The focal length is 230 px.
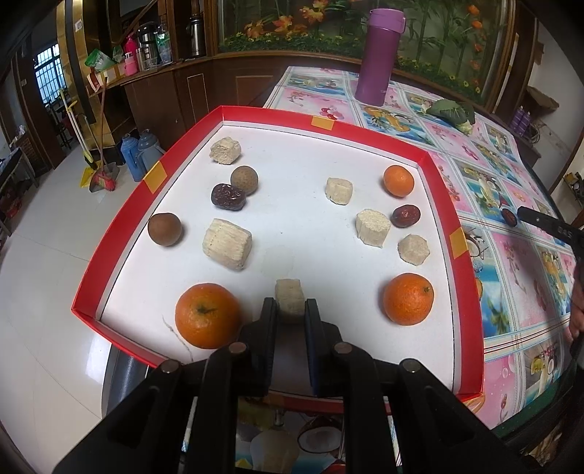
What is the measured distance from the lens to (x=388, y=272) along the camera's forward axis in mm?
150

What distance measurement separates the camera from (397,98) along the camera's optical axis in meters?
0.41

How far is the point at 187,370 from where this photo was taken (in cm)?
7.0

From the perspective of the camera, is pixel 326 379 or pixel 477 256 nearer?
pixel 326 379

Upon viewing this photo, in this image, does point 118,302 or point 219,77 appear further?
point 219,77

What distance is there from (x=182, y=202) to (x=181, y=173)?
0.04m

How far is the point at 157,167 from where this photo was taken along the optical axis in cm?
15.5

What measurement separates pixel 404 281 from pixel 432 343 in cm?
5.7

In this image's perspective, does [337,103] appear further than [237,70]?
No

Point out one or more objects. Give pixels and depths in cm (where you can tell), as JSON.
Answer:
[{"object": "red-rimmed white tray", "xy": [120, 215], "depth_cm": 12.6}, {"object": "small pale block", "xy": [289, 300], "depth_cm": 11.5}, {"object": "purple flask", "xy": [380, 55]}, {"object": "dark date", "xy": [508, 218]}]

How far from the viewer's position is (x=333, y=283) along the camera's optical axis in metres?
0.14

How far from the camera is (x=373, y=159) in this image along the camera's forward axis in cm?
23.2

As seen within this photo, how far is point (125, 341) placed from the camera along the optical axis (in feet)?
0.31

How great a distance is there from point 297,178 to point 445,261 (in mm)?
152

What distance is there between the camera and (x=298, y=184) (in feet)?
0.62

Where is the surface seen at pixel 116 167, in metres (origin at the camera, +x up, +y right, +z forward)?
(0.658, -1.450, 1.383)

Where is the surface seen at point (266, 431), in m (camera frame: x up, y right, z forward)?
(-0.102, -0.013, 0.093)

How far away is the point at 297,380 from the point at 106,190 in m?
1.94
